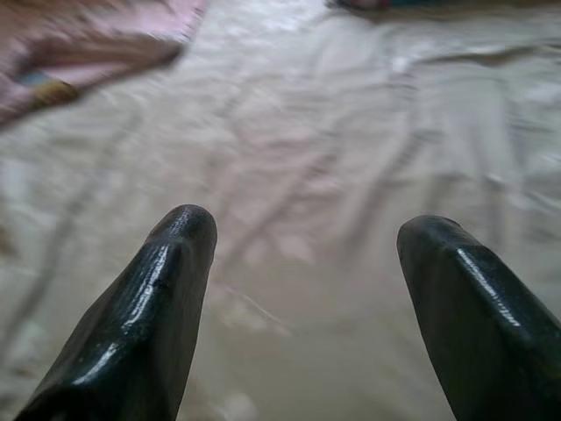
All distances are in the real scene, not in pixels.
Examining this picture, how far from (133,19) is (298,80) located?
1.661 feet

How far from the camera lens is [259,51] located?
2.273 ft

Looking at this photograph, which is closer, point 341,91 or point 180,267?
point 180,267

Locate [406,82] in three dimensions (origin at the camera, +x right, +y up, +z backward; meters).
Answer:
(0.202, 0.204, -0.561)

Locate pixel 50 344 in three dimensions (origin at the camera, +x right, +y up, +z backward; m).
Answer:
(-0.192, -0.112, -0.293)

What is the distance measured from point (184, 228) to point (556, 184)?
421 mm

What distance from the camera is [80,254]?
35.7cm

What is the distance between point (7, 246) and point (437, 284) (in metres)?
0.430

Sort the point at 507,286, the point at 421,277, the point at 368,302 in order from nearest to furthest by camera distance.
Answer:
the point at 507,286 → the point at 421,277 → the point at 368,302

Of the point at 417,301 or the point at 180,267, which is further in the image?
the point at 417,301

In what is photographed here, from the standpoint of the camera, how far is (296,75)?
60.5 cm

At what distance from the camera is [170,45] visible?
68.6 cm

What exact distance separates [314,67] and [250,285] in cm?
44.8

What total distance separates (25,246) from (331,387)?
1.098 feet

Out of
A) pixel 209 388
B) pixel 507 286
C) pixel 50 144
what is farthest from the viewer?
pixel 50 144

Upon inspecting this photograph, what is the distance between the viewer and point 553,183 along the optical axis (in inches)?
14.44

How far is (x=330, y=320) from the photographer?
287 mm

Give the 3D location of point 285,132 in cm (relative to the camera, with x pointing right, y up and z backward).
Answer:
(0.7, 10.6, -48.6)

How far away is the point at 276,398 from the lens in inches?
9.83

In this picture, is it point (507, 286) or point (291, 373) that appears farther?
point (291, 373)

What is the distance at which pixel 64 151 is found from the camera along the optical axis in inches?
19.28

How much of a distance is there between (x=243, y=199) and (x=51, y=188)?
244mm

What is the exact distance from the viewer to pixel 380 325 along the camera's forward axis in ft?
0.916
